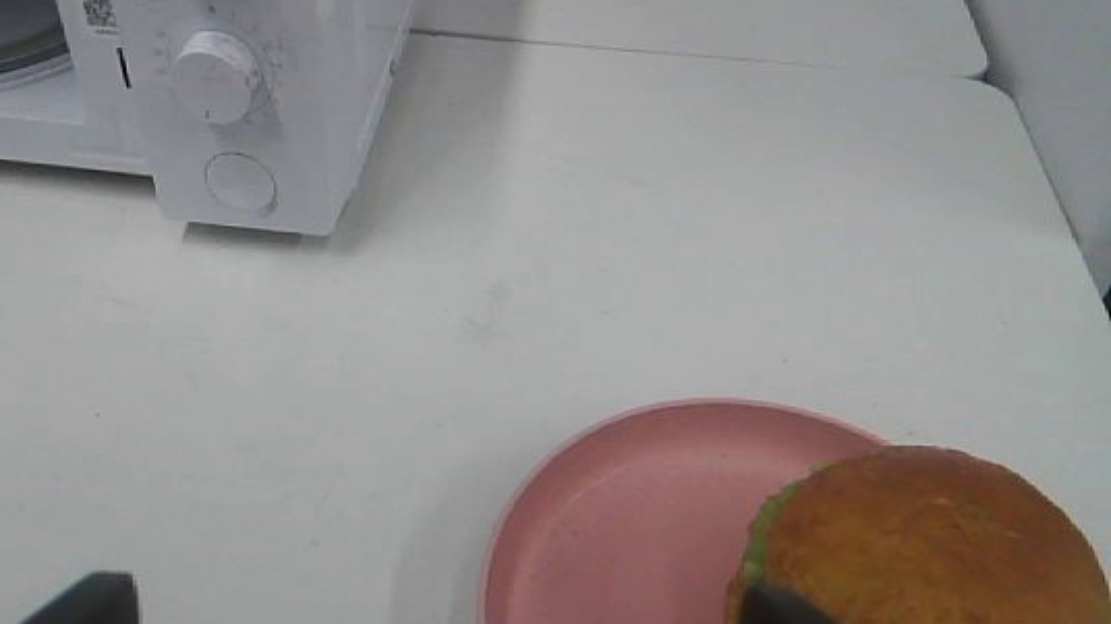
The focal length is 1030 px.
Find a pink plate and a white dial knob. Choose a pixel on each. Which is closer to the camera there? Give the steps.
Pink plate: pixel (616, 554), depth ≈ 40.5 cm
White dial knob: pixel (214, 69), depth ≈ 45.2 cm
Comparison: 40.5 < 45.2
Closer: pink plate
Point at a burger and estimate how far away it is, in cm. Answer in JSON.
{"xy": [929, 550], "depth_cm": 30.4}
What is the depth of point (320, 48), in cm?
45.7
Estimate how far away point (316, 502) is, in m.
0.43
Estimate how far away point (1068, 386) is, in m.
0.48
